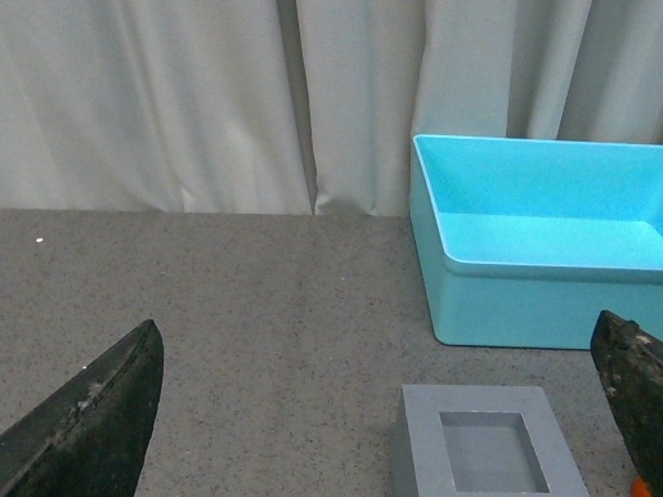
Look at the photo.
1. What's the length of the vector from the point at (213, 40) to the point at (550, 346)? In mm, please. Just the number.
441
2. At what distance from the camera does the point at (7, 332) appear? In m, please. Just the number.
0.454
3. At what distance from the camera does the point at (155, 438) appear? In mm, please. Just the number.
373
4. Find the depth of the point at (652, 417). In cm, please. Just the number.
8.5
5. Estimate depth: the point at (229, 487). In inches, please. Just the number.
13.6
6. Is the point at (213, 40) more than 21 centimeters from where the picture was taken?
Yes.
